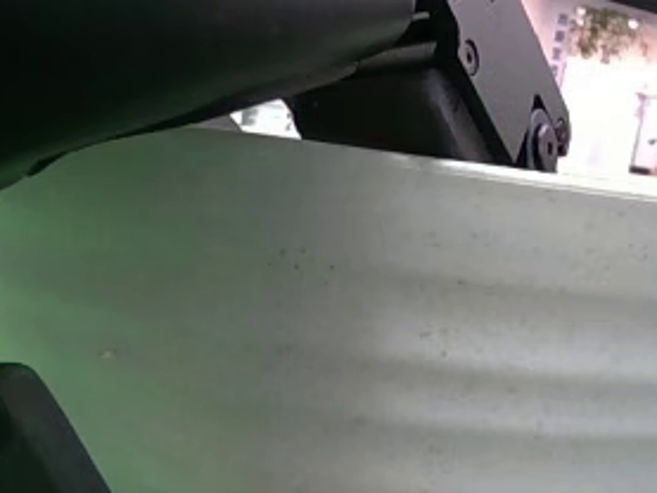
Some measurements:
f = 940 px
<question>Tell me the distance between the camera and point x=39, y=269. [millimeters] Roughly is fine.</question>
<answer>103 millimeters</answer>
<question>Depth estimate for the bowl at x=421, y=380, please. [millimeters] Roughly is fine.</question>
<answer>98 millimeters</answer>
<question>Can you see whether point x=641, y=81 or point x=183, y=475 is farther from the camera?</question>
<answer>point x=641, y=81</answer>
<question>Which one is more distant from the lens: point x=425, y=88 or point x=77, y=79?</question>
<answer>point x=425, y=88</answer>
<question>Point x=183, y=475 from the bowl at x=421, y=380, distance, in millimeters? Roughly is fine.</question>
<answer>28 millimeters</answer>
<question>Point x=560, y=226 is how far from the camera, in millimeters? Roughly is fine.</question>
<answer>93 millimeters</answer>
